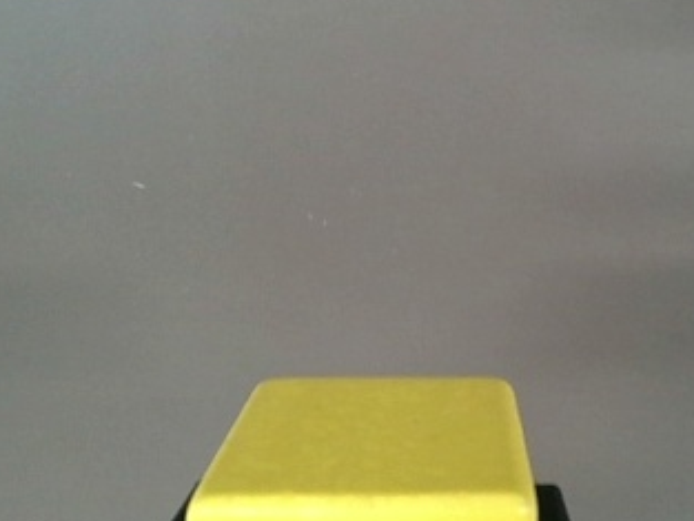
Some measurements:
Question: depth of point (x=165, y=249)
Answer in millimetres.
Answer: roughly 527 millimetres

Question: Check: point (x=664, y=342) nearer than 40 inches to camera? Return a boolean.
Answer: true

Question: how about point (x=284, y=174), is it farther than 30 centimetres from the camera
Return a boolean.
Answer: true

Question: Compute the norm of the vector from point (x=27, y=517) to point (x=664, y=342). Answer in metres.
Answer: roughly 0.424 metres

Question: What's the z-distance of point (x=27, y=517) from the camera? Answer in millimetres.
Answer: roughly 586 millimetres

